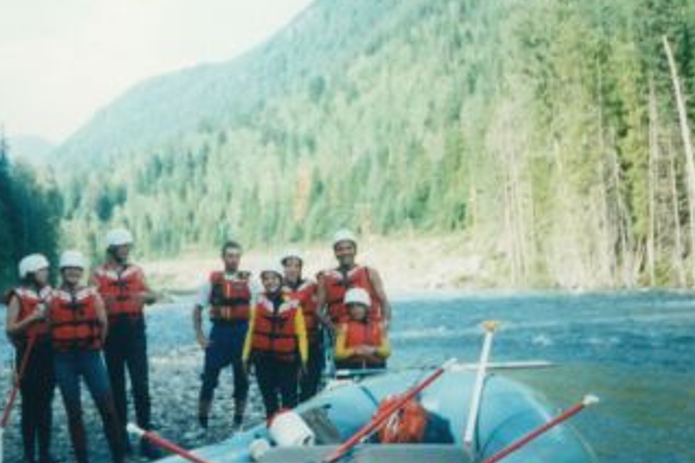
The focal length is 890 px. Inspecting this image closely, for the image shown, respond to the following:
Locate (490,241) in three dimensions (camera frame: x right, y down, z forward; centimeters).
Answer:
(930, 67, 6170)

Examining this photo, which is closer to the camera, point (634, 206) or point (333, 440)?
point (333, 440)

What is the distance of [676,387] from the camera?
13.7 meters

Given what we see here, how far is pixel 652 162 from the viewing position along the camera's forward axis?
142 ft

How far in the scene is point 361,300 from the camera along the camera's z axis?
918 cm

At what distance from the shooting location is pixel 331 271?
32.9 ft

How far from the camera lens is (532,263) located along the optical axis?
2085 inches

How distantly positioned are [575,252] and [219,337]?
38771 mm

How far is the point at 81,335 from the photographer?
817cm

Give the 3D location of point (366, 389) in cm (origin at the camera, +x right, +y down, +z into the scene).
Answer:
(16, 153, 874)

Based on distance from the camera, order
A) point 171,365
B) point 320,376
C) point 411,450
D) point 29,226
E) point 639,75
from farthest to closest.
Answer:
point 29,226 → point 639,75 → point 171,365 → point 320,376 → point 411,450

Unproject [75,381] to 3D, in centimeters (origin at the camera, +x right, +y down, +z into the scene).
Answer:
(-257, 142, 813)

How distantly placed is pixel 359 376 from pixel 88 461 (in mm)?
2947

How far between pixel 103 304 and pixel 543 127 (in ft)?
151

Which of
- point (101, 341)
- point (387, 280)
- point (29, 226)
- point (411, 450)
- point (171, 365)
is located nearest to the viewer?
point (411, 450)

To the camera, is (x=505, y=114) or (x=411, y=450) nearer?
(x=411, y=450)

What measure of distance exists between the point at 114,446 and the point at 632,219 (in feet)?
137

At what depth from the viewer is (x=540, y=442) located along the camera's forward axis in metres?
6.63

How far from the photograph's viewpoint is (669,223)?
145 feet

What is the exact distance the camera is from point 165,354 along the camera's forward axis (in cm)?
2149

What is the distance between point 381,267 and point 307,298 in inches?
2645

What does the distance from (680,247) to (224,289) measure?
3631 centimetres

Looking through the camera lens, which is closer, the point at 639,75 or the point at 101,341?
the point at 101,341
